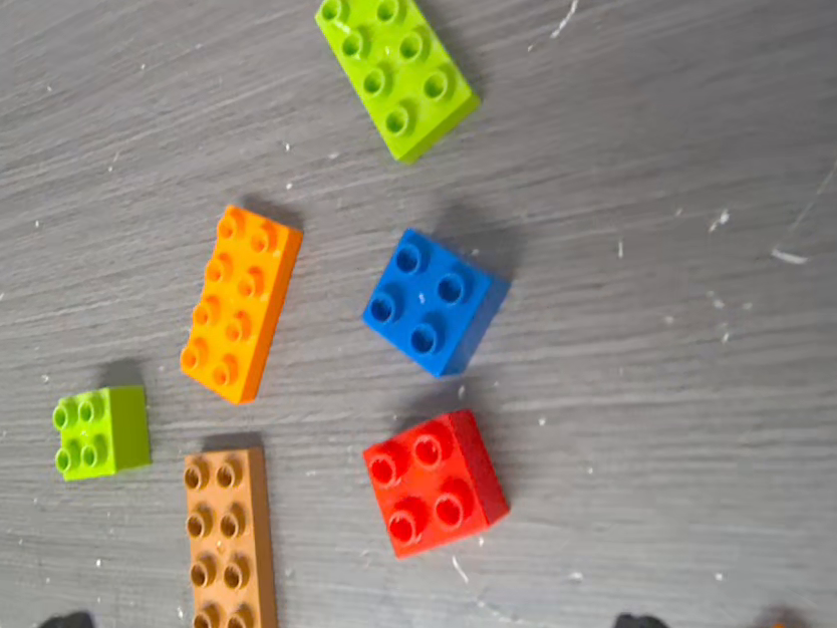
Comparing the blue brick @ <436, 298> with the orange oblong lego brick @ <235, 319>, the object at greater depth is the orange oblong lego brick.
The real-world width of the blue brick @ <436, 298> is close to 0.04 meters.
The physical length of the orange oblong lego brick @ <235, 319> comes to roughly 0.06 meters.
